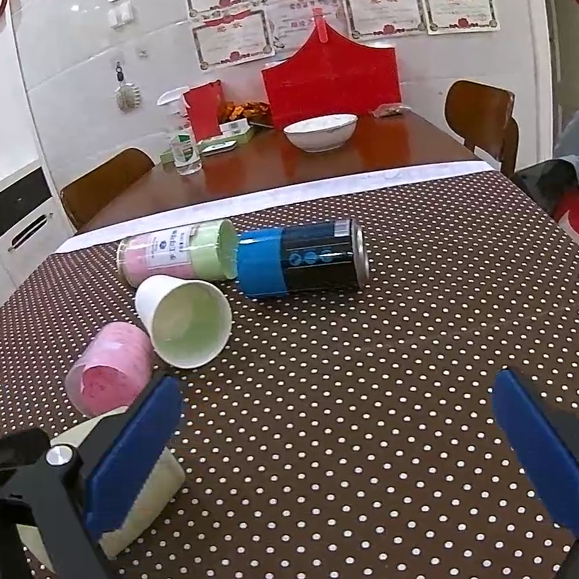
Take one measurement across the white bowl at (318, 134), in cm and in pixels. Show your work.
True size: about 14.8 cm
Opposite edges: (290, 141), (355, 126)
Size in the image = sqrt((355 - 290)^2 + (141 - 126)^2) = 67 px
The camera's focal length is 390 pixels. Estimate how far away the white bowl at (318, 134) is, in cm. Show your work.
Depth = focal length * true size / size in the image = 390 * 14.8 / 67 = 86.1 cm
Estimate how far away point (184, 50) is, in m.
1.18
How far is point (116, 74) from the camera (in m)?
1.19
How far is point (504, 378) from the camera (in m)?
0.10
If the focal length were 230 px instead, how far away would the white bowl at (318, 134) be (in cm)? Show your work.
Depth = focal length * true size / size in the image = 230 * 14.8 / 67 = 50.8 cm
